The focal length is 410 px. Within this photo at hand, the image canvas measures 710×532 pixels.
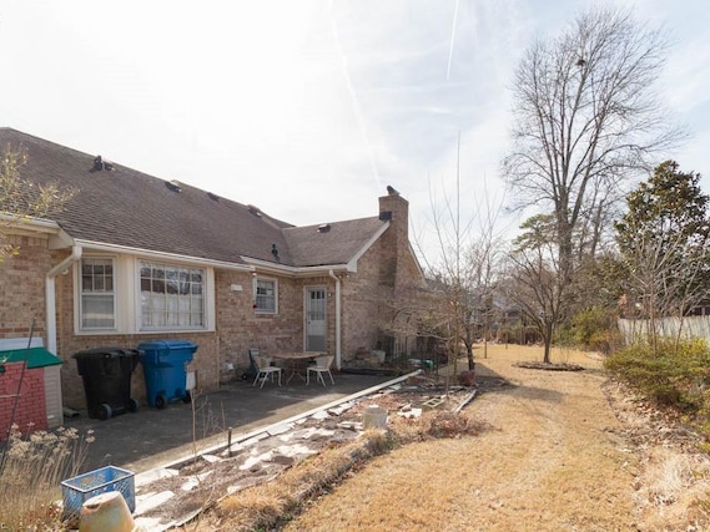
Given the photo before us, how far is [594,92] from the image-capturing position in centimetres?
2279

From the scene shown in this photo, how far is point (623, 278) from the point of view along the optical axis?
1847 centimetres

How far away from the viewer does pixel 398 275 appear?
55.4 ft

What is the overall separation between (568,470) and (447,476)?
5.26 feet

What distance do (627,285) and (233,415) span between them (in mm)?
16922

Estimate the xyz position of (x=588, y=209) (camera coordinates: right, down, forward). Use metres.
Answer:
(13.57, -3.27, 23.40)

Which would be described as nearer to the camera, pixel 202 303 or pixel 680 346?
pixel 680 346

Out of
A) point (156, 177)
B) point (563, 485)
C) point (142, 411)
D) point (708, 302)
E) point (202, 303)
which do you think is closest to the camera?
point (563, 485)

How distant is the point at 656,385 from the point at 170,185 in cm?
1480

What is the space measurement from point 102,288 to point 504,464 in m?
8.24

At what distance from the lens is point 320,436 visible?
6458 mm

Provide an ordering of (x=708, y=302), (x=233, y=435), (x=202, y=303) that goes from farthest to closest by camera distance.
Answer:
(x=708, y=302), (x=202, y=303), (x=233, y=435)

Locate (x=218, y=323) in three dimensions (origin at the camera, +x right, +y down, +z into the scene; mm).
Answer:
(-3680, 1551, 11038)

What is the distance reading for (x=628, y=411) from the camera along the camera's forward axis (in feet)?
26.9

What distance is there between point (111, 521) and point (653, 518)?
486 cm

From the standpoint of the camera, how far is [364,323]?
597 inches

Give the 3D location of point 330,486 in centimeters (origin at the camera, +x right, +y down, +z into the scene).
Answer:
(-28, 253, 465)

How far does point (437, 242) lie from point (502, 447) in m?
5.38

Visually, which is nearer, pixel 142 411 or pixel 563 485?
pixel 563 485

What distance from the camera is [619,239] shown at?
18.4 metres

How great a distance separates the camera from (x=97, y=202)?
9.60 meters

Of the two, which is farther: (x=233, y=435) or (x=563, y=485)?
(x=233, y=435)

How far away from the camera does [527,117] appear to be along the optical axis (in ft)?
81.5
